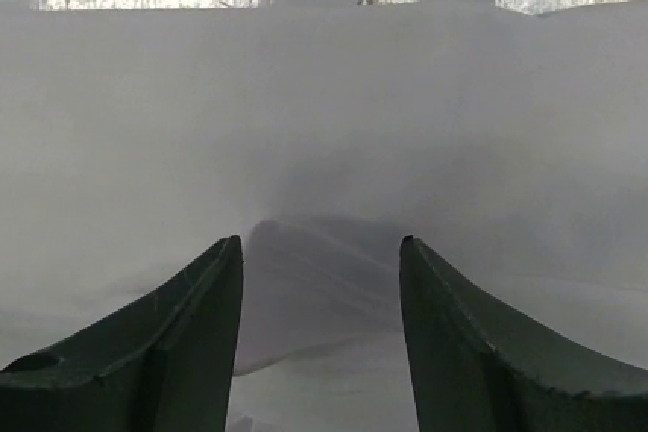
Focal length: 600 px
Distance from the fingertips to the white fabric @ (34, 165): 4in.
